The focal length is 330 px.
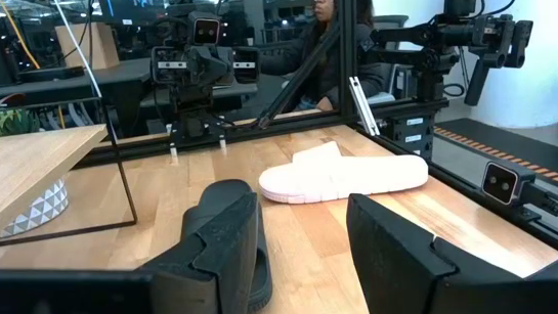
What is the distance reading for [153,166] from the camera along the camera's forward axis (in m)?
0.671

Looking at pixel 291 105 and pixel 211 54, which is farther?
pixel 291 105

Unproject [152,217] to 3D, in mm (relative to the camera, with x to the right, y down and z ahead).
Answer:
(-185, 88, 482)

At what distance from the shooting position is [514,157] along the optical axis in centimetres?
268.9

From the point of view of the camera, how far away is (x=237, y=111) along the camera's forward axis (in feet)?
3.387

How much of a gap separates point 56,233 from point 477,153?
10.099ft

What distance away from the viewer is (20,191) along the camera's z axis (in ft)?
0.771

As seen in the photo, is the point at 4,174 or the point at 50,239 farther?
the point at 50,239

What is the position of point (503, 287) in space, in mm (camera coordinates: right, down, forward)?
(29, 17, 44)

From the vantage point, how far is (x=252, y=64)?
604mm

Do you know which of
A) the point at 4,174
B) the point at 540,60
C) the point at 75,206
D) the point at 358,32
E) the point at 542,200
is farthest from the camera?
the point at 540,60

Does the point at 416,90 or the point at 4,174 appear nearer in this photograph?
the point at 4,174

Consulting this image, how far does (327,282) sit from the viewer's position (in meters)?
0.328

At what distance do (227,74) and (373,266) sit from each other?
46.8 centimetres

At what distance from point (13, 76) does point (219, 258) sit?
125.8 centimetres

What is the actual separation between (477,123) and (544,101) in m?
0.603

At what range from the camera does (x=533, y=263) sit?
329mm

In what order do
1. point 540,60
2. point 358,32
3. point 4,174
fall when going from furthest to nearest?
point 540,60 > point 358,32 > point 4,174

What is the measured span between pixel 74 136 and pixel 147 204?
0.594 feet

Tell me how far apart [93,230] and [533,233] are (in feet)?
1.804

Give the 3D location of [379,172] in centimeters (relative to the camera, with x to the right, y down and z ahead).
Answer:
(14.8, 2.2, 49.1)

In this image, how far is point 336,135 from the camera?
2.470 feet

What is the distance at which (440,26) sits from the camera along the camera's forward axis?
2.412 ft
